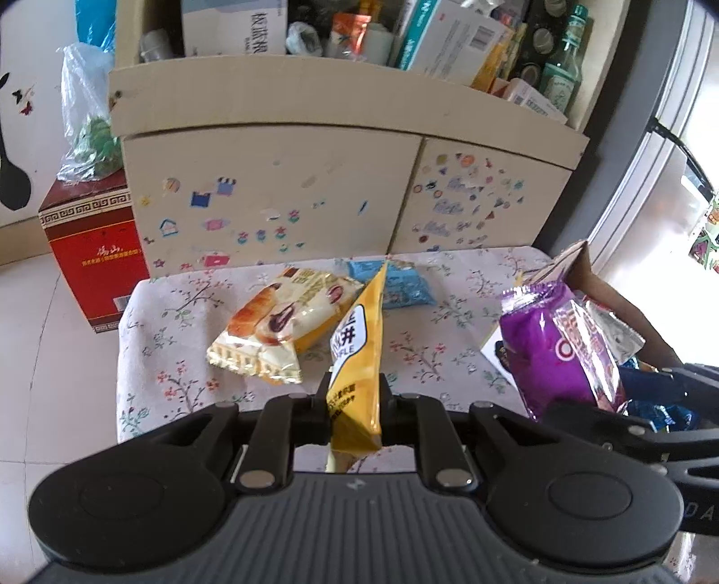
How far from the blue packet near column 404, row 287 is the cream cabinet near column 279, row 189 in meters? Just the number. 0.158
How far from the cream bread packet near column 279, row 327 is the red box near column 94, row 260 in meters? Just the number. 0.432
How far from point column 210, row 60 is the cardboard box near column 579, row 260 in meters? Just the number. 0.449
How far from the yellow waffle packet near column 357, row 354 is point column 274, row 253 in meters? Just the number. 0.256
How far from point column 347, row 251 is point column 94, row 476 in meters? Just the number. 0.339
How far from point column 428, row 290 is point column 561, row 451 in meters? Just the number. 0.296
